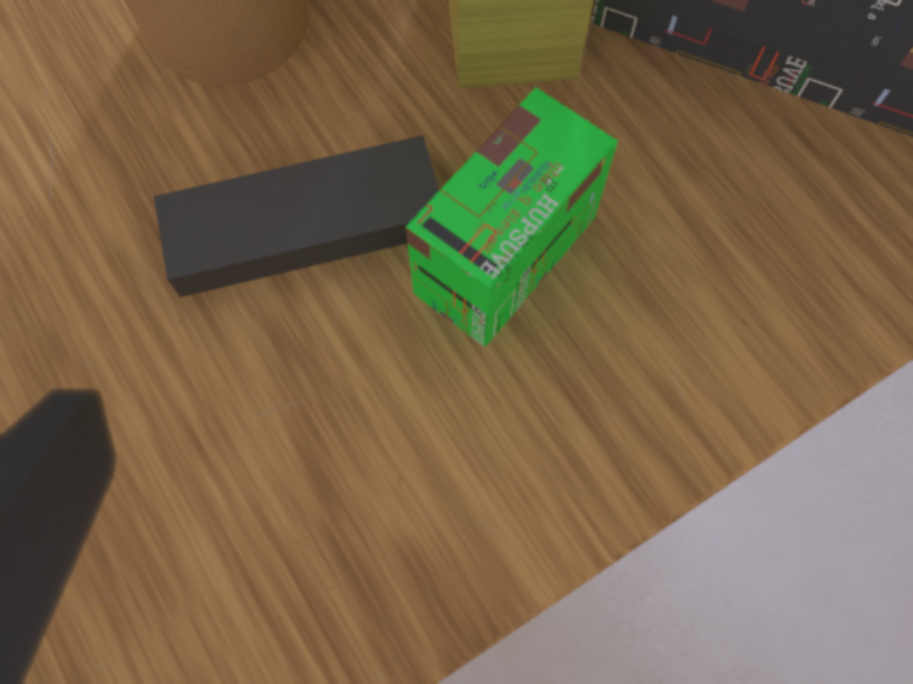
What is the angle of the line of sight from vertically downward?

~21°

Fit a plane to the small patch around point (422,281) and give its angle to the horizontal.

~90°

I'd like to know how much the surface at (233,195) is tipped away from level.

~0°

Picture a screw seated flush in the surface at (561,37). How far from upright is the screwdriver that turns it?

~90°

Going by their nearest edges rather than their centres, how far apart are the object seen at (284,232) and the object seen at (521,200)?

~0.2 inches

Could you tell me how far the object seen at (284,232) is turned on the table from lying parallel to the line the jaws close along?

~15°

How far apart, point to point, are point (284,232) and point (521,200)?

~3.5 inches

